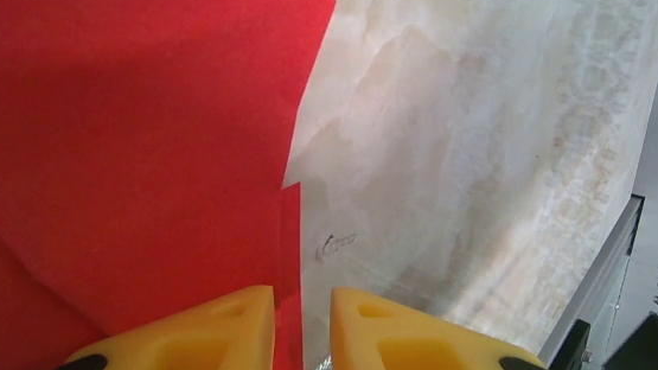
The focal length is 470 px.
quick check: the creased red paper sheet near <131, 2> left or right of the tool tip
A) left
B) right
A
